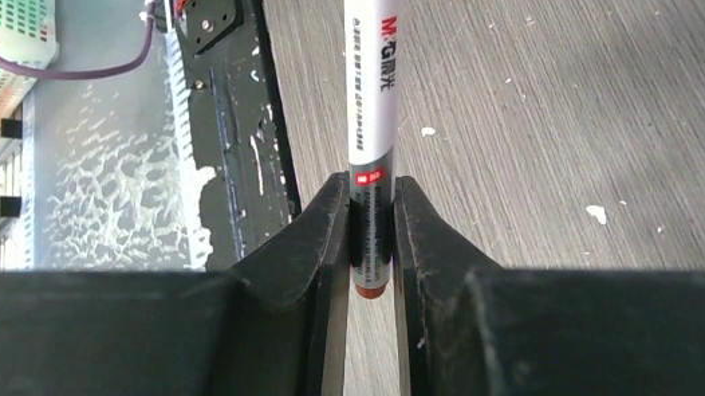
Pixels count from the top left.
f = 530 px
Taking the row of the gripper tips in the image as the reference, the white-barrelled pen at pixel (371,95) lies above it.
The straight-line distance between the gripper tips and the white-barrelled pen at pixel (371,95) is 0.05 m.
